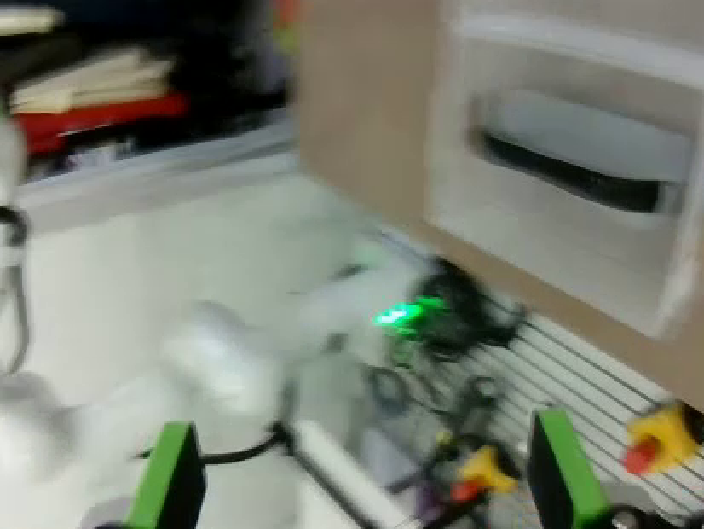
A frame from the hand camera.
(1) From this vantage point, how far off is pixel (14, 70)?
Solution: ~1476 millimetres
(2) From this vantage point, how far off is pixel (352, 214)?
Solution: ~2310 millimetres
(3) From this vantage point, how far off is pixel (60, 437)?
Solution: ~772 millimetres
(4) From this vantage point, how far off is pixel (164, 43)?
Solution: ~1792 millimetres
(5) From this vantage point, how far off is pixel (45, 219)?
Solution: ~1744 millimetres
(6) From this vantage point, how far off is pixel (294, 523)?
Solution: ~2724 millimetres
